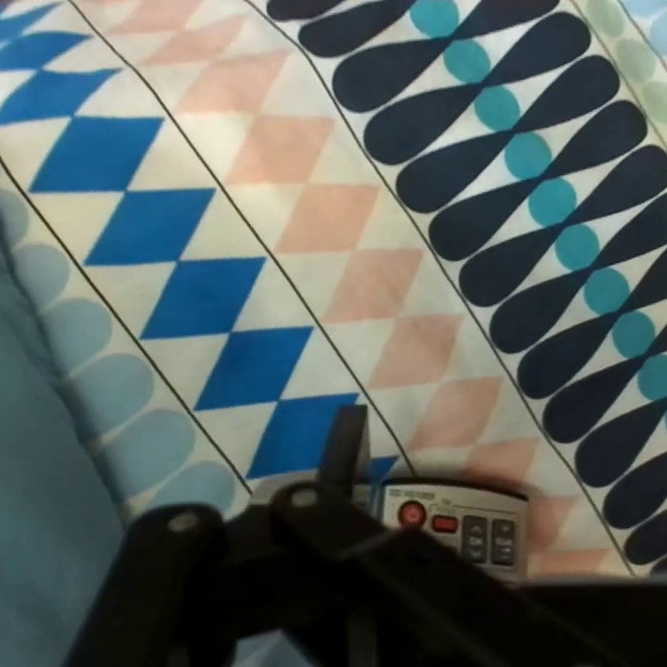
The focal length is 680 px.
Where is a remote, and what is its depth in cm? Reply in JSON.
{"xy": [470, 515], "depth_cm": 21.7}
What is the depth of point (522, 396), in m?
0.231
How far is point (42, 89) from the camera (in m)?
0.198
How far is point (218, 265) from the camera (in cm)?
20.0
